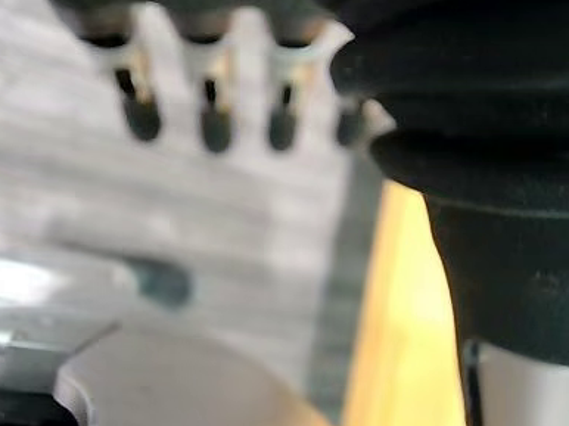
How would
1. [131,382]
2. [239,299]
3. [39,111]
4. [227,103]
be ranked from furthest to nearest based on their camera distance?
[239,299] → [39,111] → [227,103] → [131,382]

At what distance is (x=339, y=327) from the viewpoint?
709mm

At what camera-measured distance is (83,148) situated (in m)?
0.529

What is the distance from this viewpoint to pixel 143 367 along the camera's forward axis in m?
0.070

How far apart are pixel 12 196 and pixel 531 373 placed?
548 mm

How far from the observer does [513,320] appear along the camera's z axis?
0.230 feet

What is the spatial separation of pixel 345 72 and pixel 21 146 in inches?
20.97

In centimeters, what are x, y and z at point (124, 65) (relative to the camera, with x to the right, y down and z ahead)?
(-6.0, -5.5, 16.4)

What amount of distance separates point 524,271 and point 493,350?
0.057 ft

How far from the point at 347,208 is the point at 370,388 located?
0.990 feet

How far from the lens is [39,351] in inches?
3.21

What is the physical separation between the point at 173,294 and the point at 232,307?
8.9cm

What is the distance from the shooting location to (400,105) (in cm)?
6.9

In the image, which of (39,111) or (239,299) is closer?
(39,111)

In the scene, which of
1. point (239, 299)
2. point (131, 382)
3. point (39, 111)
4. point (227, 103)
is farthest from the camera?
point (239, 299)

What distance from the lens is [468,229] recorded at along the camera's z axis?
0.069 m

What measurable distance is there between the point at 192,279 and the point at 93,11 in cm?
52.5

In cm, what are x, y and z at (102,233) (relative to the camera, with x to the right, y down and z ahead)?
(-22.7, 2.5, 53.4)

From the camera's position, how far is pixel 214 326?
23.76 inches

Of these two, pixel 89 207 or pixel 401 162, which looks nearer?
pixel 401 162

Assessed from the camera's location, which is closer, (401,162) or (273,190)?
(401,162)

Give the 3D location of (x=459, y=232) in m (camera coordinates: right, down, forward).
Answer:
(0.025, 0.003, 0.070)

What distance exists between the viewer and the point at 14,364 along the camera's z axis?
8.0cm
